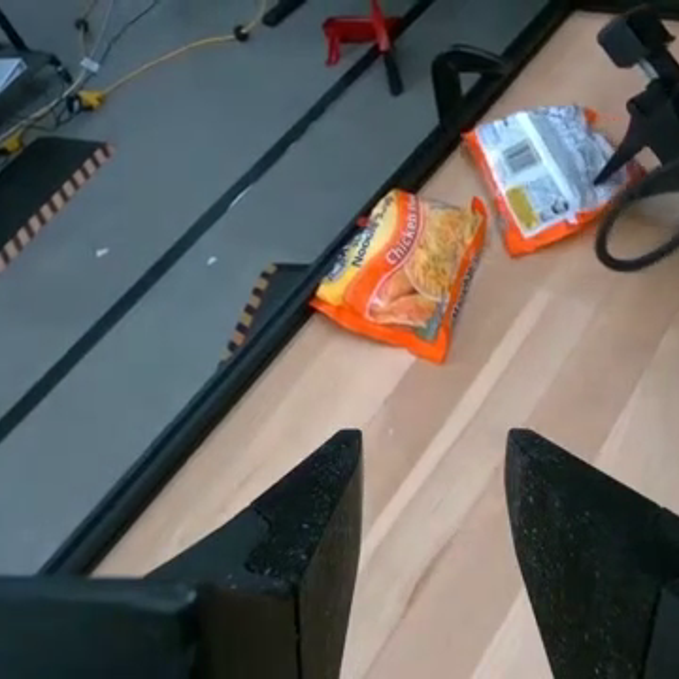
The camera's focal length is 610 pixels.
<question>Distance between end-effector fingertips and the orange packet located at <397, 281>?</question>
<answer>34.4 cm</answer>
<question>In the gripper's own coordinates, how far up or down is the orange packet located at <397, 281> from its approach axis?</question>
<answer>down by 5.4 cm</answer>
